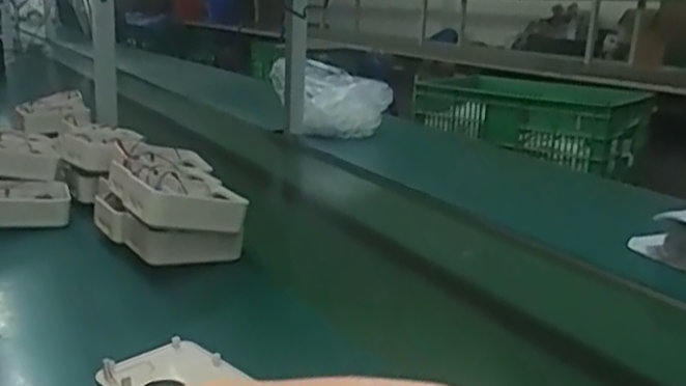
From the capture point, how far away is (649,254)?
1001 mm

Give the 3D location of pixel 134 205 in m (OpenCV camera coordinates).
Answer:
(-0.244, 0.015, 0.837)

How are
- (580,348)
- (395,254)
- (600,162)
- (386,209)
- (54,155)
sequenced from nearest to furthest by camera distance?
(580,348), (54,155), (395,254), (386,209), (600,162)

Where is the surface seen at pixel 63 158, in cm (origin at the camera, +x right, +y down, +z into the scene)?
(-43.3, -5.4, 111.1)

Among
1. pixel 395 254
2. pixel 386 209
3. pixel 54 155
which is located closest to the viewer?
pixel 54 155

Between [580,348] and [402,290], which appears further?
[402,290]

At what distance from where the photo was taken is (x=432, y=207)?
1.55 metres

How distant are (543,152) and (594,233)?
0.28 m

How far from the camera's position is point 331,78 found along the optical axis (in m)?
1.75

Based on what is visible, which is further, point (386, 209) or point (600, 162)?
point (600, 162)

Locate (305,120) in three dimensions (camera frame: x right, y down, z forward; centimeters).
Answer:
(-9.2, -17.4, 173.2)

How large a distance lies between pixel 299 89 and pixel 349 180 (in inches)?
10.65

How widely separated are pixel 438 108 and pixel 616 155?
55.6 cm

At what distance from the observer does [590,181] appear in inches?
82.41

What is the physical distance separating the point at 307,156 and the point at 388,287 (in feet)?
1.26

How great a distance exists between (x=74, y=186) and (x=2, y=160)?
0.13 metres

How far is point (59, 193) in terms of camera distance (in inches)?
39.97

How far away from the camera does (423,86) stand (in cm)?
233.7

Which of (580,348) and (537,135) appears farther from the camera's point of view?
(537,135)

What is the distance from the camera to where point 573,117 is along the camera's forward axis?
208.7 centimetres

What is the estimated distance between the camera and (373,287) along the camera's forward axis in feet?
4.70

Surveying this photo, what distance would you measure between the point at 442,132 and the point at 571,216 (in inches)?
18.80

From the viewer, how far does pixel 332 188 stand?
1.69 metres
